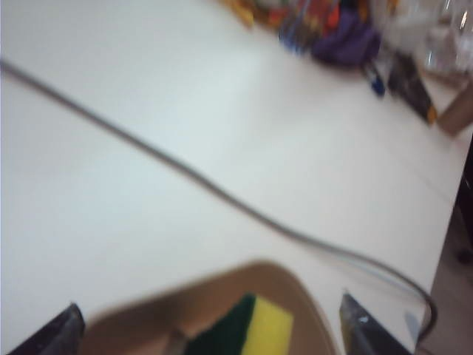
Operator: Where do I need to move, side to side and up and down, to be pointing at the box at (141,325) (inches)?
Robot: Left: 2.3in / down: 4.4in.
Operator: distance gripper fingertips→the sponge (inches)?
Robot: Approximately 3.6in.
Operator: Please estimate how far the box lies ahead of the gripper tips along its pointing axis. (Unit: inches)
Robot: Approximately 3.2in.
